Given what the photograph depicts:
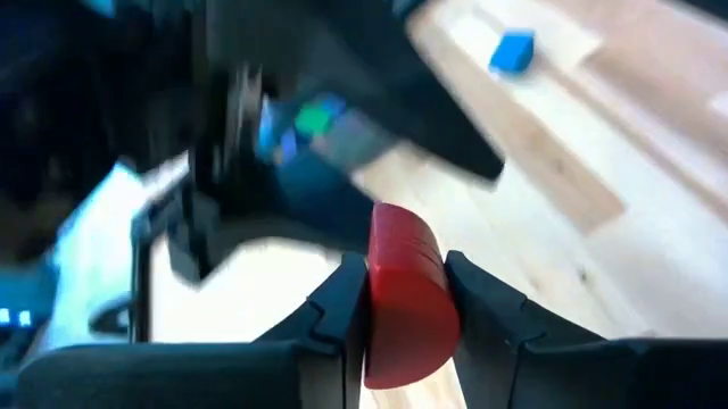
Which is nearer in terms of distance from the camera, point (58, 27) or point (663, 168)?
point (58, 27)

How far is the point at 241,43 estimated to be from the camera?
0.090 m

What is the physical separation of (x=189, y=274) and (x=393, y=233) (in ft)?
0.336

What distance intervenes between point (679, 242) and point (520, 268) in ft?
0.344

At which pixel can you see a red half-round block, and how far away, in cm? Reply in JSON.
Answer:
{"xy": [405, 289], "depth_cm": 7.8}

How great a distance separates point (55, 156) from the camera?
0.098 meters

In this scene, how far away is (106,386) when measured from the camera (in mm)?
37

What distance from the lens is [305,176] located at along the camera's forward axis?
0.503 feet

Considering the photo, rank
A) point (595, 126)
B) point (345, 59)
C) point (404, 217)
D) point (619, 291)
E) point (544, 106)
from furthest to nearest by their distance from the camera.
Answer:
point (544, 106) > point (595, 126) > point (619, 291) > point (404, 217) > point (345, 59)

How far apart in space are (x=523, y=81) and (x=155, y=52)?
34.9 centimetres

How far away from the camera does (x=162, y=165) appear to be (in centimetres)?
12.5

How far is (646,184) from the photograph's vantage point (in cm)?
27.0

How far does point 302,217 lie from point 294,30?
68mm

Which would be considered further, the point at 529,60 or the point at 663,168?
the point at 529,60

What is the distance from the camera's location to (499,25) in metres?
0.407

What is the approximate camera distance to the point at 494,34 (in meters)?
0.406

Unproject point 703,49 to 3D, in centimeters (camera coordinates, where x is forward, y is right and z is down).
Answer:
(28.4, 26.1, -12.4)

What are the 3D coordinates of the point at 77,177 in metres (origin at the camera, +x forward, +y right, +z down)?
(0.108, -0.086, -0.009)
